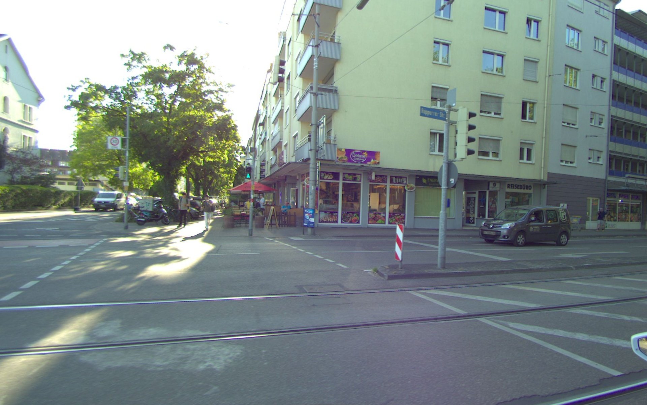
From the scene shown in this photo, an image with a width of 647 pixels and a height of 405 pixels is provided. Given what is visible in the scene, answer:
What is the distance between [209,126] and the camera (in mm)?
17407

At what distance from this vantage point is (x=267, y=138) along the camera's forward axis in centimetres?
3822

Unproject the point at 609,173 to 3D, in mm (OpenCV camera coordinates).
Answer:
(23300, -2433, 27264)

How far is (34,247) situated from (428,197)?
19.3 metres

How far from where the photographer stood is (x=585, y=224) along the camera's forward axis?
2626 cm

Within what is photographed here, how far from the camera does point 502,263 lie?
8.02 meters

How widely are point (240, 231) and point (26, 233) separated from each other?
25.2 ft

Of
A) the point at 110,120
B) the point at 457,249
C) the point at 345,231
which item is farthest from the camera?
the point at 110,120

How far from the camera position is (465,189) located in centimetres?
2403

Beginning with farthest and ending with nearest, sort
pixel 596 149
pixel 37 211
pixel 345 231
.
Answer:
1. pixel 596 149
2. pixel 37 211
3. pixel 345 231

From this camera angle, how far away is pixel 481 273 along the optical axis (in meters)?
7.28

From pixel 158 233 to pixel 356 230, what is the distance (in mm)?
9076

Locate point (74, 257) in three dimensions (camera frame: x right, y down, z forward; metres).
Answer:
(-5.75, 1.15, 7.58)

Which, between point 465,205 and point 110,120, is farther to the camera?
point 465,205

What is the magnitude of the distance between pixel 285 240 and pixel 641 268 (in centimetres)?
1068

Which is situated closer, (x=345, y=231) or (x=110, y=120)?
(x=345, y=231)

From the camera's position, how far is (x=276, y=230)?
1637 centimetres

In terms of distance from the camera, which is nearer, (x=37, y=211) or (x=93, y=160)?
(x=37, y=211)

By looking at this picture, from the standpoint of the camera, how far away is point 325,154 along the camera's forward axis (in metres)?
18.4

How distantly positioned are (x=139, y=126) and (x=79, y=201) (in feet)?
79.1

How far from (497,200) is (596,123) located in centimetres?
1253

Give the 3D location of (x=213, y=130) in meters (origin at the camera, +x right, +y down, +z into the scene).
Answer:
(-5.93, -3.79, 17.50)

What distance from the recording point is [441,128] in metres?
7.55
